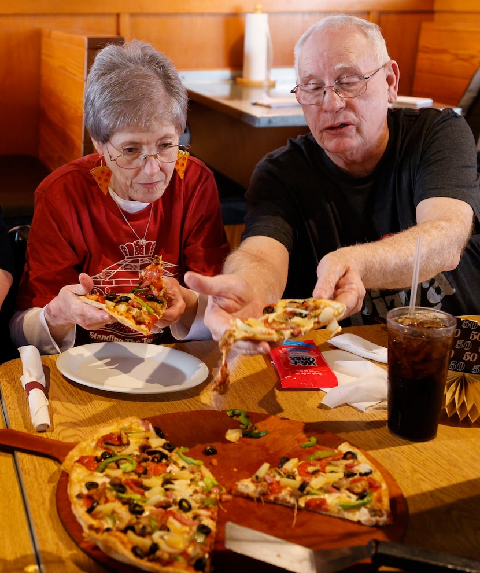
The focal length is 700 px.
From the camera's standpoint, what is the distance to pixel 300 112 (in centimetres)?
347

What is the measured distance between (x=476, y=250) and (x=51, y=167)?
8.48 feet

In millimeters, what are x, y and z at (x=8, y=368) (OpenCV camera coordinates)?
(-524, 185, 1576)

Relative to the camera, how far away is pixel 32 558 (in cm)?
100

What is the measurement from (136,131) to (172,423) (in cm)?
85

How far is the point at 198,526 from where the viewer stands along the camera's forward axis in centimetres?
105

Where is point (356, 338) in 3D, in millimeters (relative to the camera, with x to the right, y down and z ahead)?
(285, 128, 1704)

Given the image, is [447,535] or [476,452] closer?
[447,535]

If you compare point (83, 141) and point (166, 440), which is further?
point (83, 141)

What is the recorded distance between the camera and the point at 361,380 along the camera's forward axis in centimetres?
150

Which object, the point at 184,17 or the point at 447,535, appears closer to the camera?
the point at 447,535

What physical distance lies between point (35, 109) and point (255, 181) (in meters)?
2.58

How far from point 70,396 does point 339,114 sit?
113 cm

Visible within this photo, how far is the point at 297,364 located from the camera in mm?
1591

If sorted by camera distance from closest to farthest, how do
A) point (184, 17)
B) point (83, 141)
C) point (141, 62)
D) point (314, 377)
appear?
point (314, 377), point (141, 62), point (83, 141), point (184, 17)

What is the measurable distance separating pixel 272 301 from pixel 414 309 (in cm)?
57

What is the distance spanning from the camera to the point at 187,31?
14.7 ft

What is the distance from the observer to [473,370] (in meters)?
1.42

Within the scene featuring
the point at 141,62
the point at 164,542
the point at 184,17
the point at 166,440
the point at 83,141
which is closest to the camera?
the point at 164,542

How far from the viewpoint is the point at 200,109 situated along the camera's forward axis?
180 inches

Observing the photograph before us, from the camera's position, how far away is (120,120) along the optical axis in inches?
72.4

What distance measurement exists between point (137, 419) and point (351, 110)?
118 centimetres

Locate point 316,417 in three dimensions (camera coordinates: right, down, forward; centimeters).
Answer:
(15, 27, 141)
